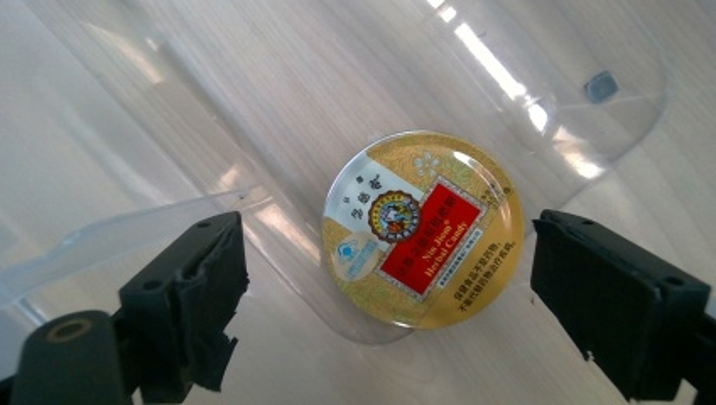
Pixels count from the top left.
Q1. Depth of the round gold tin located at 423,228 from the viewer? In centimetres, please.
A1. 12.5

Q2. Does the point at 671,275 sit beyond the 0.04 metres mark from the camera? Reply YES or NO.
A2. YES

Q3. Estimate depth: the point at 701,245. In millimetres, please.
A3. 152

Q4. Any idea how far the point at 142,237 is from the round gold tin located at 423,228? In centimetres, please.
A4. 11.8

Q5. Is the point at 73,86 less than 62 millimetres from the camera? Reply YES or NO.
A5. NO

